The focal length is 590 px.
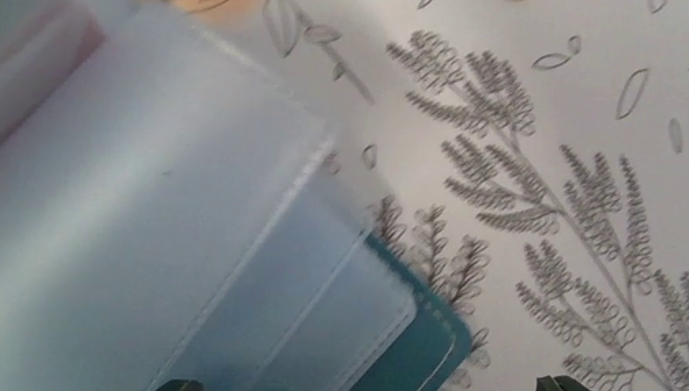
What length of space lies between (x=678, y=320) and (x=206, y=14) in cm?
11.5

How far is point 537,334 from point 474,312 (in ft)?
0.05

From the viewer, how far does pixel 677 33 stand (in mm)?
126

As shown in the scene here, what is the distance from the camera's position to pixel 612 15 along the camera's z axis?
124 millimetres

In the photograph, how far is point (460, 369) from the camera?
11.3cm

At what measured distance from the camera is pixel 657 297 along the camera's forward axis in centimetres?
12.0

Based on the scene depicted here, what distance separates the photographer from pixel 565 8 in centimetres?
12.2

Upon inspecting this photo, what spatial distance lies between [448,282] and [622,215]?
0.04 meters

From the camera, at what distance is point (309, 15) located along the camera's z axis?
0.375 ft

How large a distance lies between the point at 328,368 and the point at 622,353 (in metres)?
0.06

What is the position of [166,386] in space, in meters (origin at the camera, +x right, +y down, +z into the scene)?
(-0.027, 0.029, 0.088)

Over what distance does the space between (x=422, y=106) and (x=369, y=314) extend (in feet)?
0.14

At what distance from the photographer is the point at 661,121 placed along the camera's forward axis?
0.12m

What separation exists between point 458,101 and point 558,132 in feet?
0.07

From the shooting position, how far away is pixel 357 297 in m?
0.10

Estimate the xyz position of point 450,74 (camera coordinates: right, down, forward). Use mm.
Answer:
(21, -24, 117)

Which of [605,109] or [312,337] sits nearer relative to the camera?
[312,337]

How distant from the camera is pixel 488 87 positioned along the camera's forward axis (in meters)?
0.12

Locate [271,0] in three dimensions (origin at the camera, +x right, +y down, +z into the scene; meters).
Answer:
(-0.014, -0.037, 0.113)
